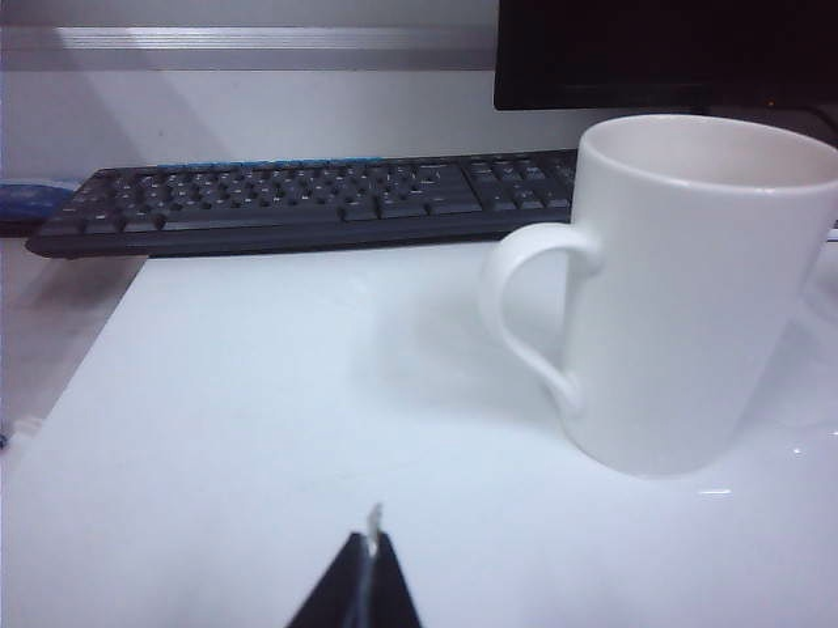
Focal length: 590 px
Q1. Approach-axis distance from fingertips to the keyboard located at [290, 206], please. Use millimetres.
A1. 327 mm from the fingertips.

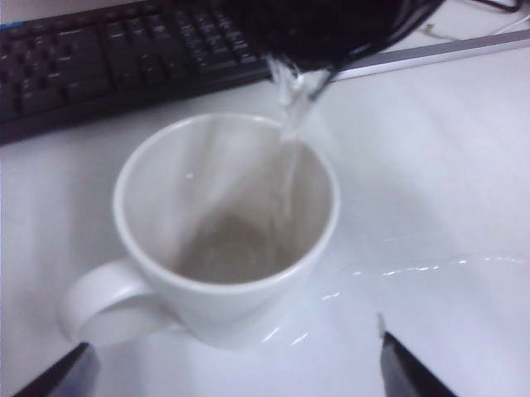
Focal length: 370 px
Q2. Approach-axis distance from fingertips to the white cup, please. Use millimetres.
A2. 102 mm from the fingertips.

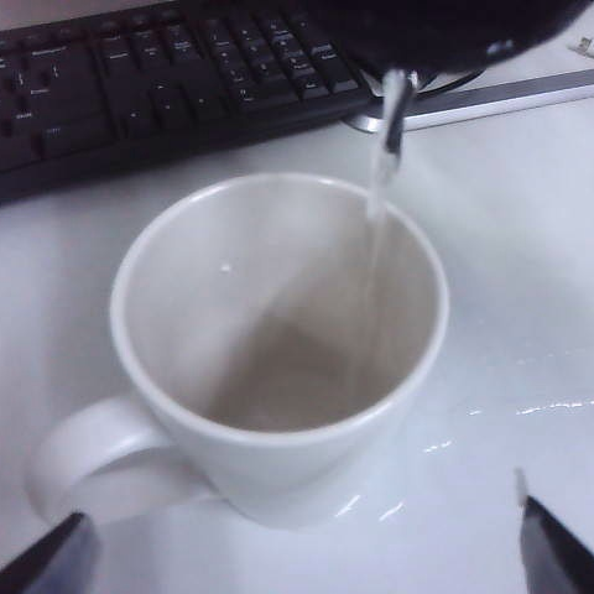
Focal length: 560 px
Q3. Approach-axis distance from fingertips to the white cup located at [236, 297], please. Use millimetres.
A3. 106 mm from the fingertips.

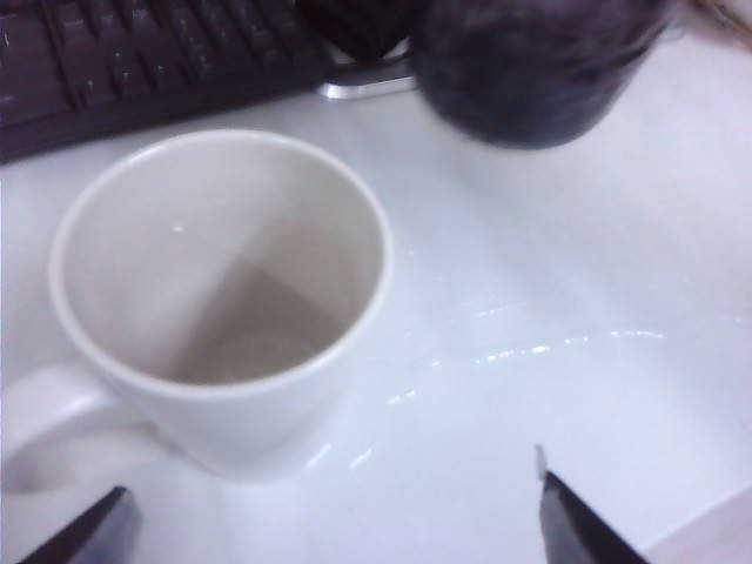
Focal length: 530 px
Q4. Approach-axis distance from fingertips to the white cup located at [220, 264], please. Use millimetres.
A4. 109 mm from the fingertips.

